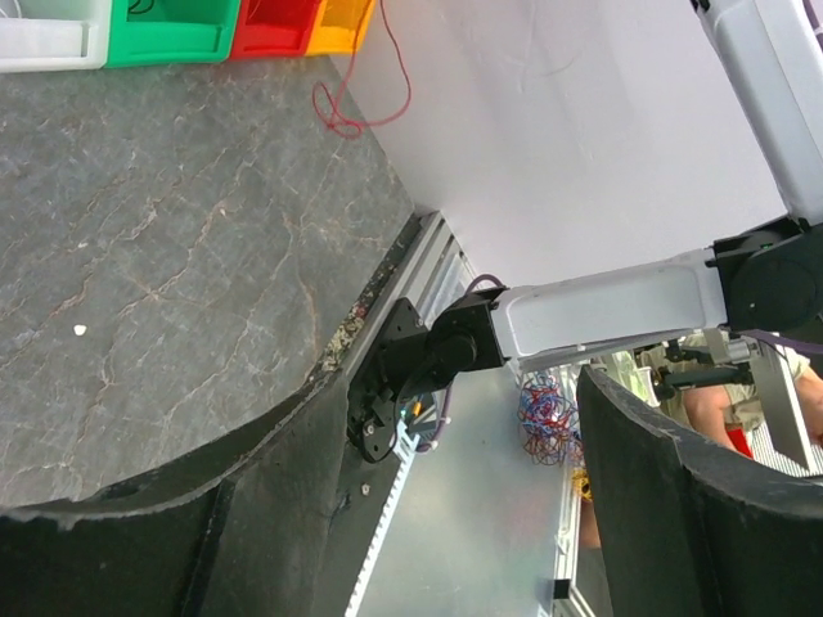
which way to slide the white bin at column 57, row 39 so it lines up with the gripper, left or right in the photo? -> right
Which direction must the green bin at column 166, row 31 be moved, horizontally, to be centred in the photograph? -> right
